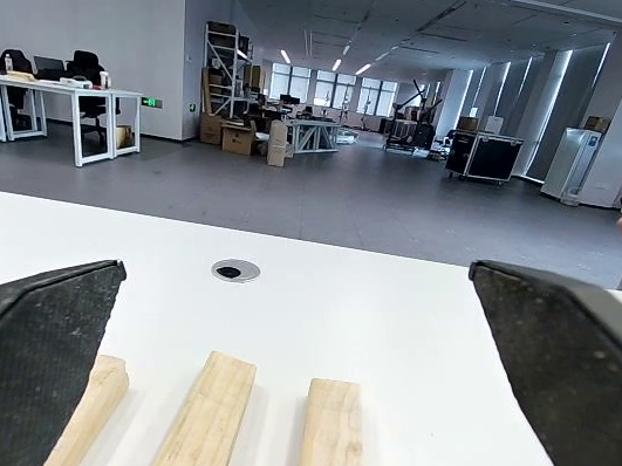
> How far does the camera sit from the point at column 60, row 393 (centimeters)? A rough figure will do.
7
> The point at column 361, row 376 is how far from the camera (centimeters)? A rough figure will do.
29
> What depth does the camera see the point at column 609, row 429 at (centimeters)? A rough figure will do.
5
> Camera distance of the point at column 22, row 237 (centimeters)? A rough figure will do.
41
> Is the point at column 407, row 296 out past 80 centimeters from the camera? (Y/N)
N.
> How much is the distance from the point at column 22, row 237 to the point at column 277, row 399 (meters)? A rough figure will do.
0.37
